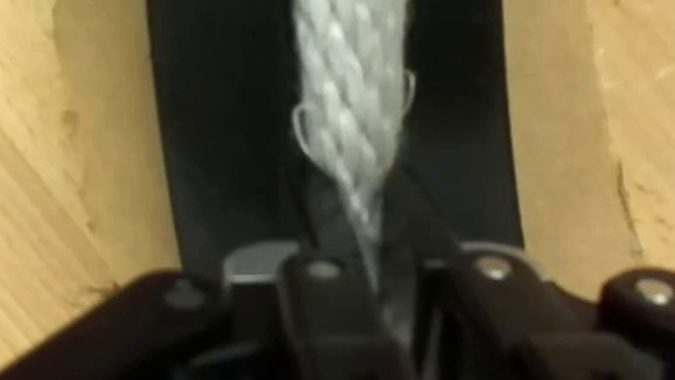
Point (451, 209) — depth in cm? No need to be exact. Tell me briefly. I'd say 18 cm.
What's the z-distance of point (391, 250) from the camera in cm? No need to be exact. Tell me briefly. Estimated at 16 cm.
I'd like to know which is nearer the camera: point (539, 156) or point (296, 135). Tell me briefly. Point (296, 135).
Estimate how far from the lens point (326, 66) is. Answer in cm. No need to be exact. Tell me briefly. Looks like 15 cm.
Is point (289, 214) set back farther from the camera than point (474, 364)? yep
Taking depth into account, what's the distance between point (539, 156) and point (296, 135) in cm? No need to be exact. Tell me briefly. They're about 5 cm apart.
